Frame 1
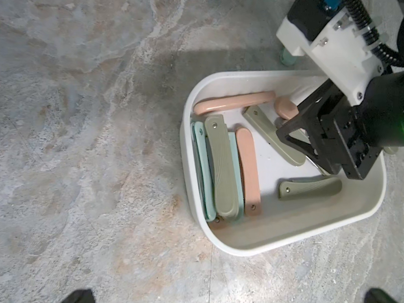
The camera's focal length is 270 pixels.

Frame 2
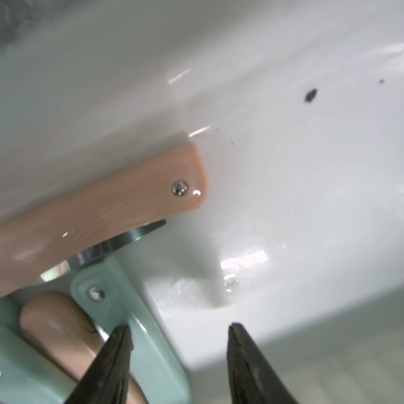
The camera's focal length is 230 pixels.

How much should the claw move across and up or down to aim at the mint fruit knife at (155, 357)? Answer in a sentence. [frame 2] It needs 0.010 m left and 0.016 m down.
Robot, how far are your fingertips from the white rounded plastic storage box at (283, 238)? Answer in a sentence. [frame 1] That's about 0.178 m.
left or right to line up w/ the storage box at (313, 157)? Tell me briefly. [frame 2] The storage box at (313, 157)? right.
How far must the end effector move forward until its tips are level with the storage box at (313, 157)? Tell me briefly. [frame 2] About 0.023 m along the axis.
